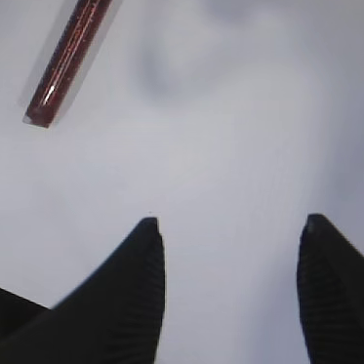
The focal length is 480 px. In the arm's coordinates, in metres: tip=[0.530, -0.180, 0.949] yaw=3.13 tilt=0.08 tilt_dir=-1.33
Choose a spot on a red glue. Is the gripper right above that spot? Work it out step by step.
Red glue: at (83, 30)
Where the gripper would land: (229, 79)
Gap right in the image: about -0.074 m
Gap up in the image: about 0.028 m
Image right, in the arm's axes = (cos(yaw), sin(yaw)) = (cos(3.13), sin(3.13)) = (-1.000, 0.012)
Image up, in the arm's axes = (-sin(yaw), cos(yaw)) = (-0.012, -1.000)
Move = gap right * image right + gap up * image up = -0.074 * (-1.000, 0.012) + 0.028 * (-0.012, -1.000) = (0.074, -0.029) m
Goal = tip + move = (0.530, -0.180) + (0.074, -0.029) = (0.604, -0.209) m
Length of the move = sqrt(0.074^2 + (-0.029)^2) = 0.079 m
Lined up (within 0.02 m)? 0.079 >= 0.02, so no
